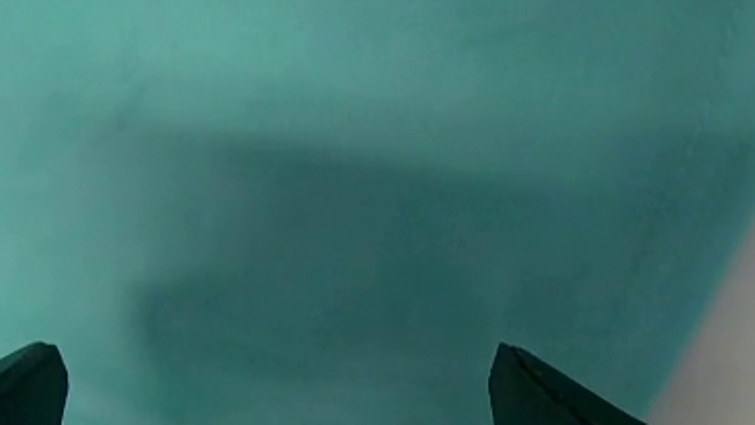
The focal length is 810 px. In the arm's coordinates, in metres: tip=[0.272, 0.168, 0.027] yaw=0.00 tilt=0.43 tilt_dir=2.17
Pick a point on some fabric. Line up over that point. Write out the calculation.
Fabric: at (271, 93)
Going straight down, the gripper lands at: (301, 314)
Gap right in the picture ~ -0.004 m
Gap up in the picture ~ 0.047 m
Picture right, in the arm's axes = (cos(yaw), sin(yaw)) = (cos(0.00), sin(0.00)) = (1.000, 0.000)
Picture up, in the arm's axes = (-sin(yaw), cos(yaw)) = (0.000, 1.000)
Move = gap right * picture right + gap up * picture up = -0.004 * (1.000, 0.000) + 0.047 * (0.000, 1.000) = (-0.004, 0.047) m
Goal = tip + move = (0.272, 0.168) + (-0.004, 0.047) = (0.268, 0.215) m
Distance to move = sqrt((-0.004)**2 + 0.047**2) = 0.047 m
Lined up before moving (within 0.02 m)? 0.047 >= 0.02, so no
